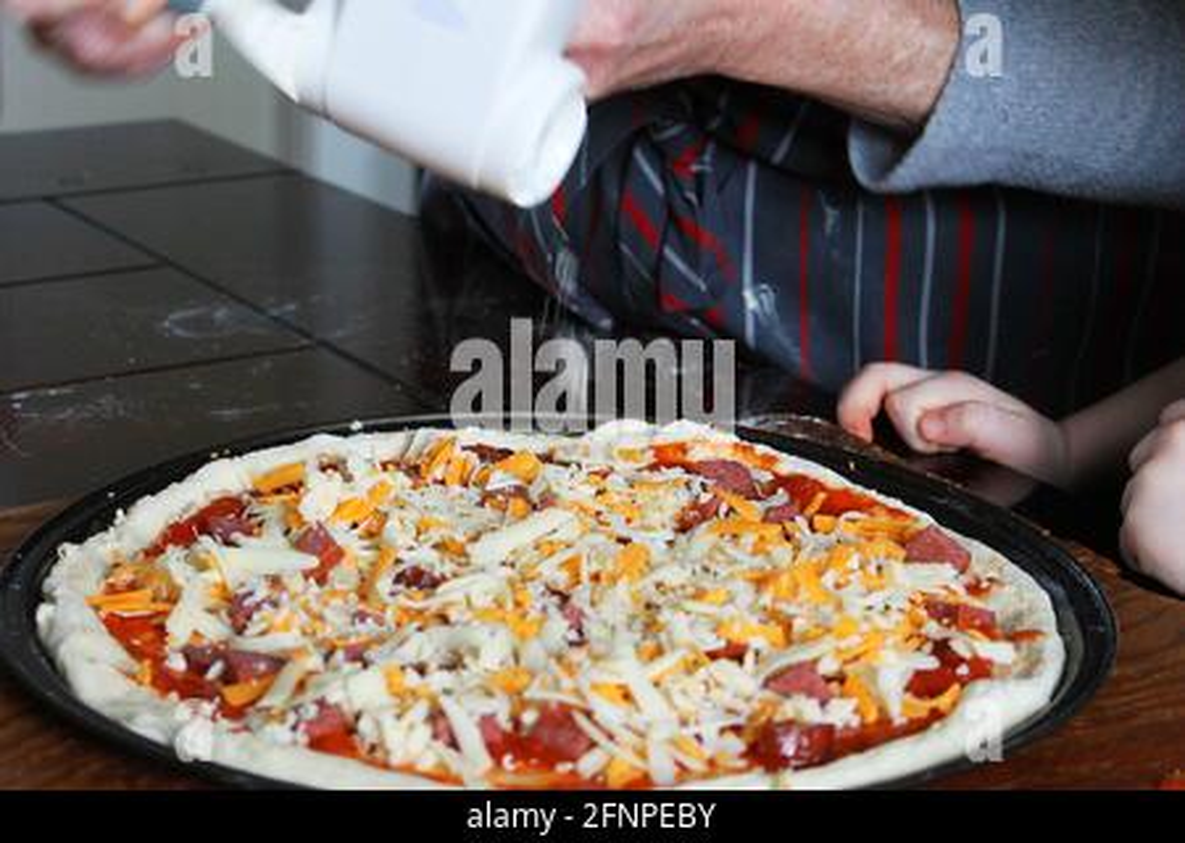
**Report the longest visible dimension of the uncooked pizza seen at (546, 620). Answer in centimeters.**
Around 32.5 cm

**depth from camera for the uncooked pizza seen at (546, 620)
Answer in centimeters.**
Around 95.2 cm

